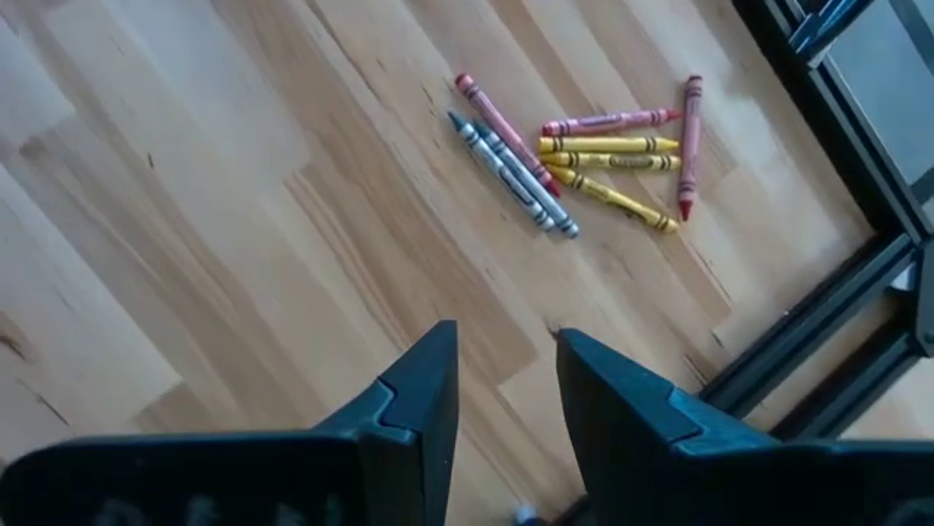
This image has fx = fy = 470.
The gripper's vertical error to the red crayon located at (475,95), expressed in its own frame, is 5.0 cm up.
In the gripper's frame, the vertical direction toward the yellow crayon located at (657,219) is down.
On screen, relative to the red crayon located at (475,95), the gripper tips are lower.
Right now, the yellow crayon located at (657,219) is 21.7 cm from the gripper tips.
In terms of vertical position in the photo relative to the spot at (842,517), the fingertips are further up.
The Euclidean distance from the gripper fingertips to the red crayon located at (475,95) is 20.2 cm.
